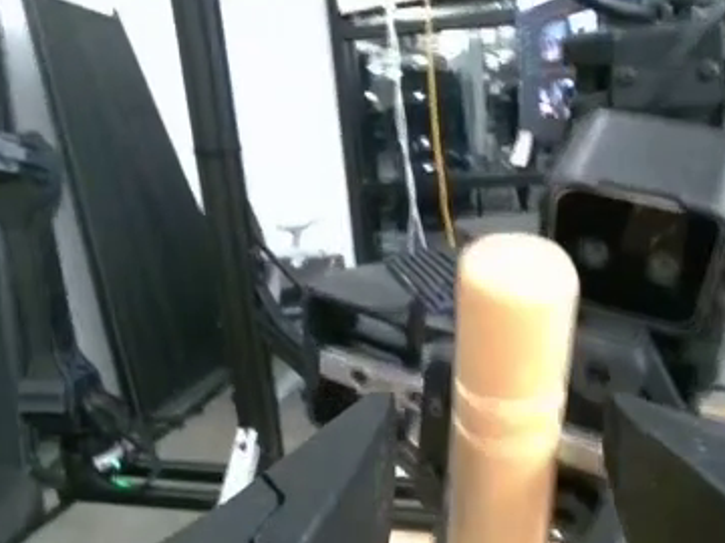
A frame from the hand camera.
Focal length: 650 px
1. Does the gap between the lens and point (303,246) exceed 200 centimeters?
yes
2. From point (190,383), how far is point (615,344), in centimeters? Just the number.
320.5
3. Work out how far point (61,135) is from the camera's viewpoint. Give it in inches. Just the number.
104.8
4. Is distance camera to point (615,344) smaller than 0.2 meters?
yes
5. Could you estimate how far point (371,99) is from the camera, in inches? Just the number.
151.7
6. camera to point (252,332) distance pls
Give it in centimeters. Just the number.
66.1
